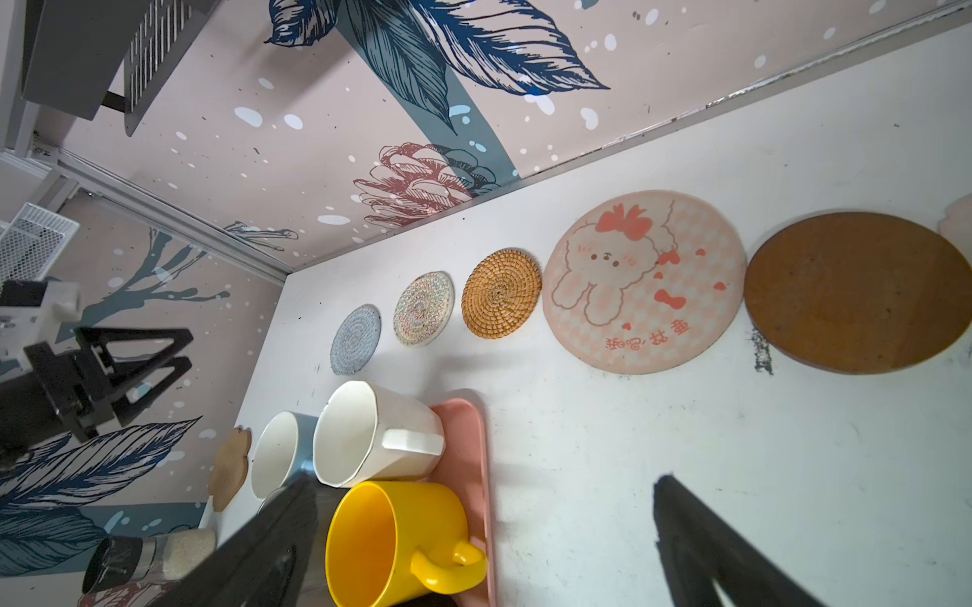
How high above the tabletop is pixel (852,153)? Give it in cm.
about 0.0 cm
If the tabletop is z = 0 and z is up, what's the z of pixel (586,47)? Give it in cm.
about 9.3 cm
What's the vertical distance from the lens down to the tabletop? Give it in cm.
about 31.2 cm
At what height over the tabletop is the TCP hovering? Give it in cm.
about 22.3 cm
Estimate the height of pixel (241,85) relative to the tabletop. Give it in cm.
about 26.1 cm
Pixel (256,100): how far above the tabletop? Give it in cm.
about 24.1 cm
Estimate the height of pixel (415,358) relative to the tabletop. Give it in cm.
about 0.0 cm
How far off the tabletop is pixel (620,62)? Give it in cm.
about 6.3 cm
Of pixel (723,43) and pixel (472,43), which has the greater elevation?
pixel (472,43)
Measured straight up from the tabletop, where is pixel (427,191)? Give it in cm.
about 2.0 cm
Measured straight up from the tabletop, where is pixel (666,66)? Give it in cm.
about 3.9 cm
